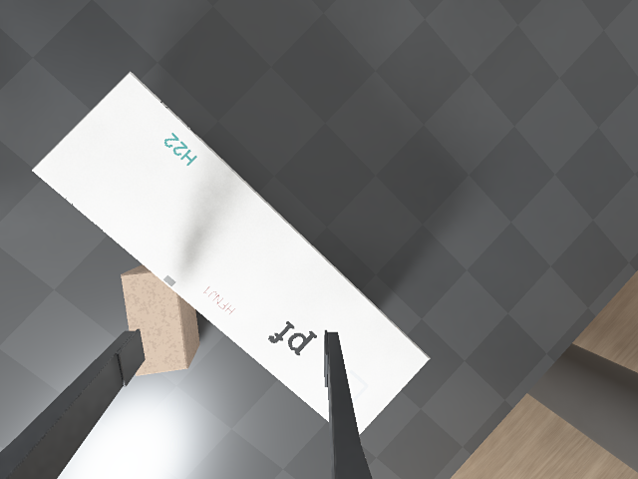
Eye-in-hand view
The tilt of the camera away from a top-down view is 10 degrees.
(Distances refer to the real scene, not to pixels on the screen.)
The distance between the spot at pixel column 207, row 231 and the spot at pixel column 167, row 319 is 0.08m.
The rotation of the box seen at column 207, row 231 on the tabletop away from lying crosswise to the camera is 44 degrees.
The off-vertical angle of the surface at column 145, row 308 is 90 degrees.
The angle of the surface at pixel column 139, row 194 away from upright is 90 degrees.
